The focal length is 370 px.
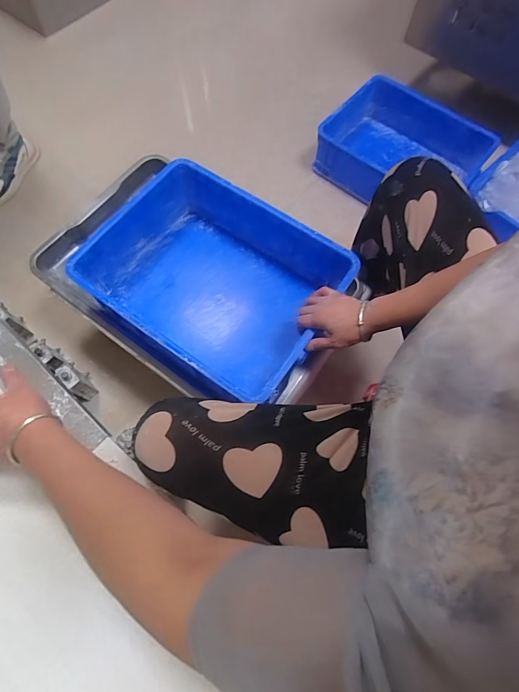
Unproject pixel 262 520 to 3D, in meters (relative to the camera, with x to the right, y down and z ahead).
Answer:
(0.003, 0.192, 0.407)

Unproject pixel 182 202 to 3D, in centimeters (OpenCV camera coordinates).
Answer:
(-17.0, -31.7, 81.8)

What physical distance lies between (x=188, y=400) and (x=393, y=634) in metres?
0.347

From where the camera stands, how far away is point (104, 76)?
1.339m

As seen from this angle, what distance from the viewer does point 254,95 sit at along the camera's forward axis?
4.839 ft

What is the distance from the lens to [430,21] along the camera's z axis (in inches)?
41.71

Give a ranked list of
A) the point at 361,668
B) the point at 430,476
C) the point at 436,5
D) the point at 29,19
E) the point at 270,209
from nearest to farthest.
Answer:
the point at 361,668
the point at 430,476
the point at 270,209
the point at 436,5
the point at 29,19

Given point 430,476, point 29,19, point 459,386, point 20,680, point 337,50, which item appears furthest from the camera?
point 29,19

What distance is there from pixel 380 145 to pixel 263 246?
2.319 ft

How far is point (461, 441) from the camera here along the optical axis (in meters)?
0.210

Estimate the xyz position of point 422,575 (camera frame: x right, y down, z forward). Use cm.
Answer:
(7.2, 10.2, 16.4)

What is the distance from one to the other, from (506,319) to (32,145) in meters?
1.382

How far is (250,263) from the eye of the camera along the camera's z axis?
0.797m

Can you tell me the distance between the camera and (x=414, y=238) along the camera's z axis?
545 millimetres

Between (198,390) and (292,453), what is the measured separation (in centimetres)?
29.1

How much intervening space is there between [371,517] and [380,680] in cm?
6.2

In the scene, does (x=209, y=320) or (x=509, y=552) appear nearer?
(x=509, y=552)

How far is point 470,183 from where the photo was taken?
3.348 ft

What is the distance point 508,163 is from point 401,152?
0.310 metres

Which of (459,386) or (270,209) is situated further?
(270,209)

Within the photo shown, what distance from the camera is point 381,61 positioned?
1.427m

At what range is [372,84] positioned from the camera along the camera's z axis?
1.111 meters

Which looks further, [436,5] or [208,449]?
[436,5]
